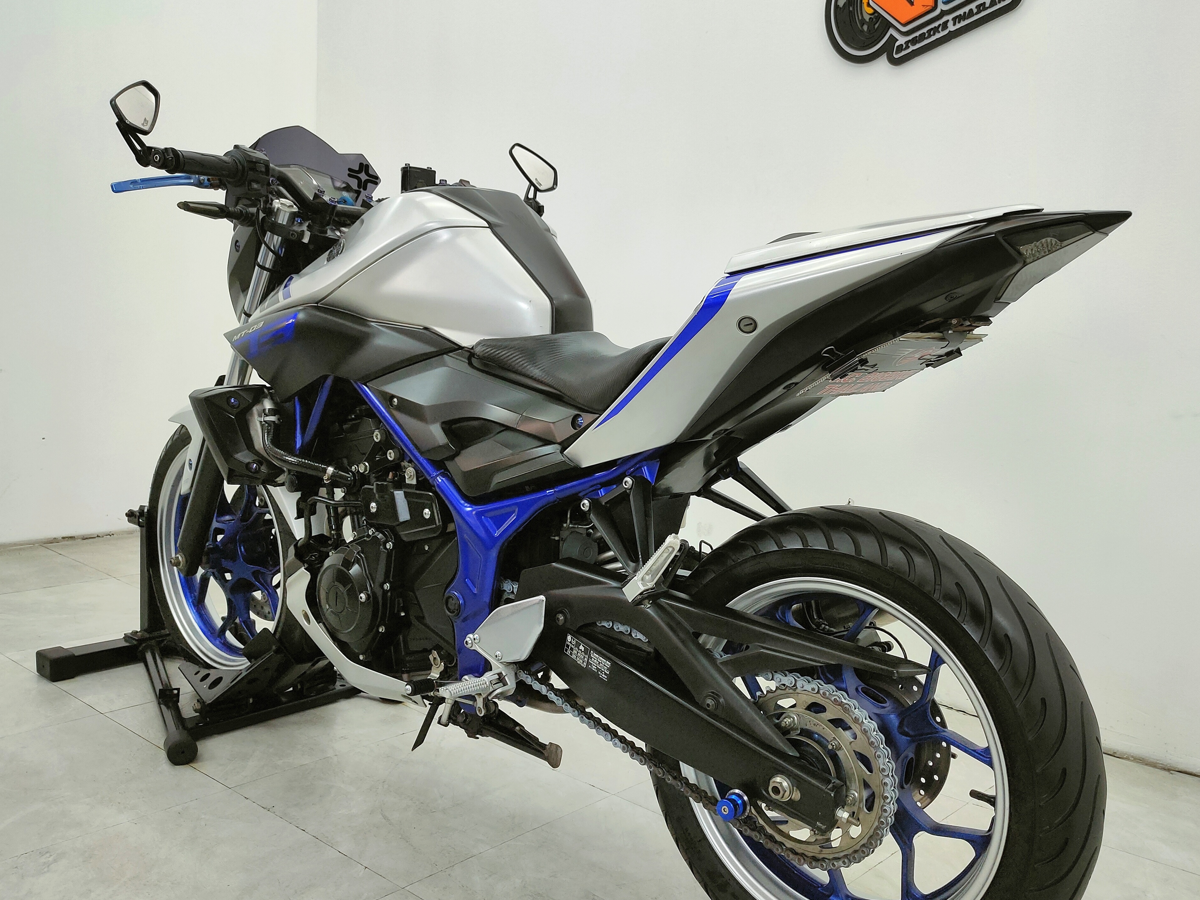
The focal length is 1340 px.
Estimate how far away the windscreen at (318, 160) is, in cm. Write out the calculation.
Opposite edges: (259, 137), (375, 190)
True span ≈ 22.2 cm
Span in pixels = √((375 − 259)² + (190 − 137)²) = 128 px
Depth = focal length × true span ÷ span in pixels = 1340 × 22.2 ÷ 128 = 232.4 cm
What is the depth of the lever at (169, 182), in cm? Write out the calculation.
Opposite edges: (110, 185), (210, 181)
True span ≈ 15.5 cm
Span in pixels = √((210 − 110)² + (185 − 181)²) = 100 px
Depth = focal length × true span ÷ span in pixels = 1340 × 15.5 ÷ 100 = 207.7 cm
